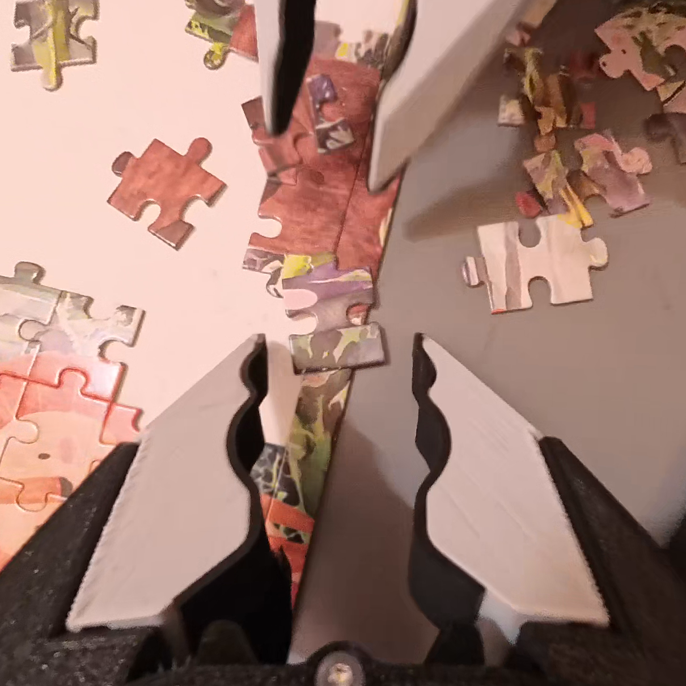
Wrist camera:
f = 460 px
Please determine how far apart pixel (x=634, y=77) and the smooth matt tabletop at (x=539, y=399) are.
A) 18.8 centimetres
B) 5.3 centimetres
C) 8.1 centimetres
D) 12.4 centimetres
Answer: D
Would you say the smooth matt tabletop at (x=539, y=399) lies more than 30 centimetres from where the camera is?
A) Yes
B) No
Answer: B
Need to know the nearer one: pixel (x=623, y=427) or pixel (x=64, y=219).
A) pixel (x=64, y=219)
B) pixel (x=623, y=427)
Answer: B
How far is pixel (x=609, y=613) to pixel (x=168, y=518)?
A) 6.7 centimetres
B) 4.3 centimetres
C) 1.8 centimetres
D) 2.7 centimetres
Answer: A
Pixel (x=168, y=518) closer than pixel (x=377, y=244)?
A) No
B) Yes
Answer: B
Identify the one closer to the camera: pixel (x=105, y=550) or pixel (x=634, y=77).
A) pixel (x=634, y=77)
B) pixel (x=105, y=550)
Answer: B
What's the camera depth reading for pixel (x=609, y=613)?
A) 5.9 centimetres
B) 2.9 centimetres
Answer: A
Taking depth into account, what's the distance between pixel (x=623, y=427) and pixel (x=377, y=244)?
A) 2.1 centimetres
B) 4.6 centimetres
C) 22.3 centimetres
D) 10.2 centimetres
Answer: D
